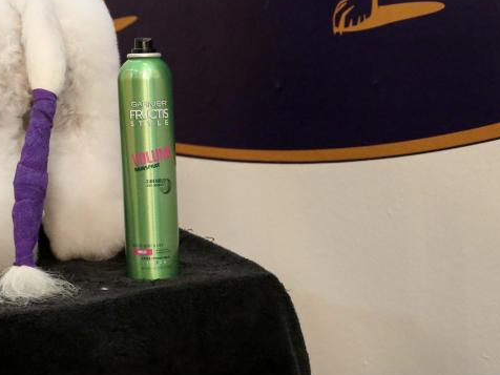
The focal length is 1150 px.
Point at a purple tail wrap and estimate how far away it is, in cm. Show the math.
Pixel: (33, 175)
Edges: (20, 264), (43, 89)
Size in the image = sqrt((43 - 20)**2 + (264 - 89)**2) = 177 px
Actual size ~ 17.4 cm
Depth = focal length * actual size / size in the image = 1150 * 17.4 / 177 = 113.1 cm
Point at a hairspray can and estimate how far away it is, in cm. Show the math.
Pixel: (148, 164)
Edges: (142, 38), (154, 277)
Size in the image = sqrt((154 - 142)**2 + (277 - 38)**2) = 239 px
Actual size ~ 24.2 cm
Depth = focal length * actual size / size in the image = 1150 * 24.2 / 239 = 116.4 cm
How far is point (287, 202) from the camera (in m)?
1.609
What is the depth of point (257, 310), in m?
1.158
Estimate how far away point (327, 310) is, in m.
1.599
